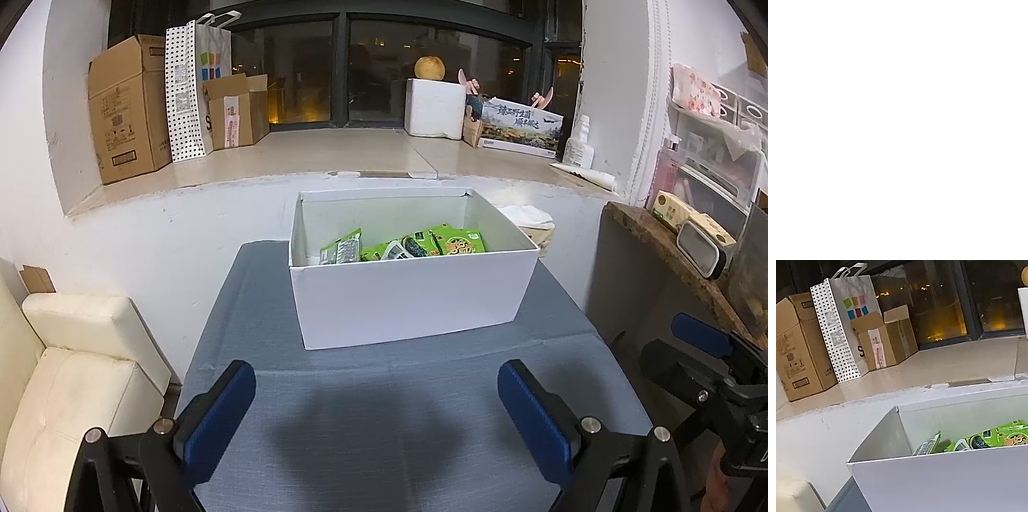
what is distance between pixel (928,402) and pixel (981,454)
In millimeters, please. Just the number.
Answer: 237
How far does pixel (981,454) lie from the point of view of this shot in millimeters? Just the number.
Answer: 285
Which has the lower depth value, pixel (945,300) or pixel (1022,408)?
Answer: pixel (1022,408)
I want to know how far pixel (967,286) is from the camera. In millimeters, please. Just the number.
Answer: 979
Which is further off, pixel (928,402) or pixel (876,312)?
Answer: pixel (876,312)
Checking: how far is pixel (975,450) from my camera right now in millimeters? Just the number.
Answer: 287
